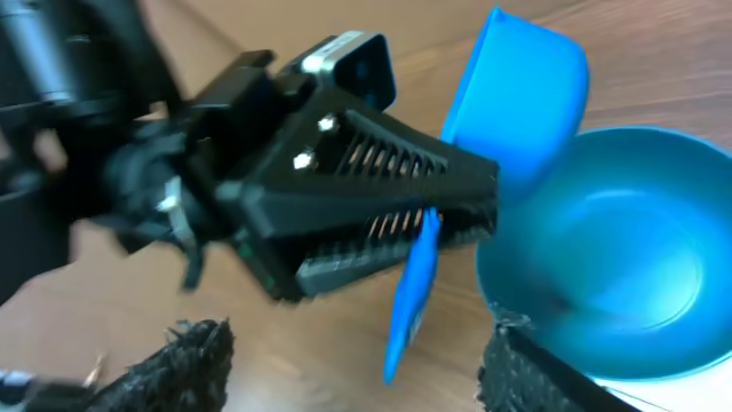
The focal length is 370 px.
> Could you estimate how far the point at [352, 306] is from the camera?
Looking through the camera, the point at [352, 306] is about 48.7 centimeters away.
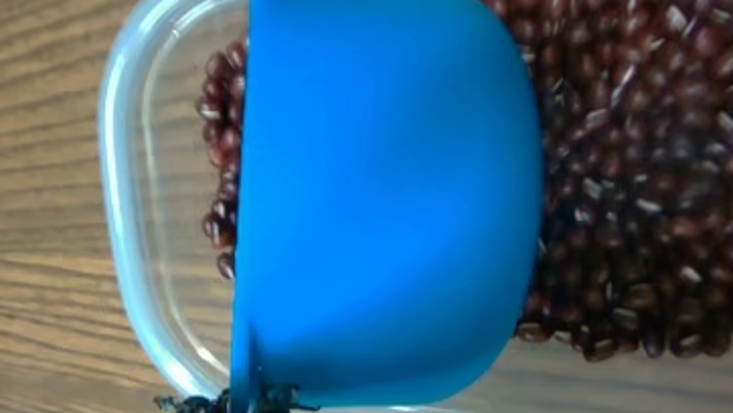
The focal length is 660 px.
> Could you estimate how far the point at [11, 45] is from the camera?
Looking through the camera, the point at [11, 45] is about 23.8 centimeters away.
